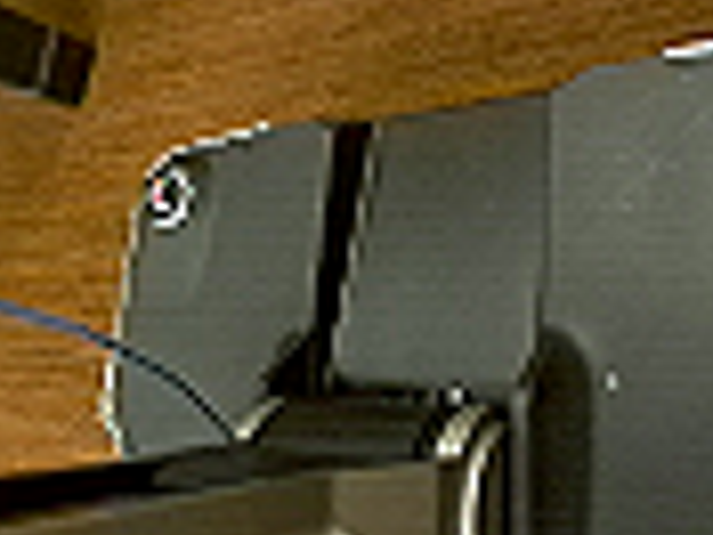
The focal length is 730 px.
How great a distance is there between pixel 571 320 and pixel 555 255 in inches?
1.83

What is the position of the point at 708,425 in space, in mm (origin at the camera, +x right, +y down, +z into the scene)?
(204, 91, 397)

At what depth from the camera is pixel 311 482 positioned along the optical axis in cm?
32.9

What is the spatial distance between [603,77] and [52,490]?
40.6 cm

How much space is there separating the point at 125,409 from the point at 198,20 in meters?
0.54

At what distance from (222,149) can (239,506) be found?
0.45 meters

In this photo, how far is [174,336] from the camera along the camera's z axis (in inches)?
26.23

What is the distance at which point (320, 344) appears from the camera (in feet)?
1.92

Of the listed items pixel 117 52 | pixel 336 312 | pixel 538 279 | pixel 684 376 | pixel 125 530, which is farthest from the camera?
pixel 117 52

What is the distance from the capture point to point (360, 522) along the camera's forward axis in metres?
0.35

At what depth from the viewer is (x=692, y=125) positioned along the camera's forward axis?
1.456 ft

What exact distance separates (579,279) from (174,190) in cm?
39.0

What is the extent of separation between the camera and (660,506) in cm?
39.9

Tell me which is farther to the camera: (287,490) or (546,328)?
(546,328)

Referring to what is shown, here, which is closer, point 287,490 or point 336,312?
point 287,490

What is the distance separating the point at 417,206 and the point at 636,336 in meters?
0.23

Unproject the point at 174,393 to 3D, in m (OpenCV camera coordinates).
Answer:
(-0.151, 0.107, 0.642)

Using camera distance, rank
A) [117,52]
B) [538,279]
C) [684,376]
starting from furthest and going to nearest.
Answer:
[117,52], [538,279], [684,376]

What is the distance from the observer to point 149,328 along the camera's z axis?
27.07 inches

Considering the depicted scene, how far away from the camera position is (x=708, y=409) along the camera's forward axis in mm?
399

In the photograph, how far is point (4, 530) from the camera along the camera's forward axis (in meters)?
0.23

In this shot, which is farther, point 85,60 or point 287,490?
point 85,60

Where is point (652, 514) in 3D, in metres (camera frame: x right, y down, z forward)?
(0.171, 0.144, 0.400)
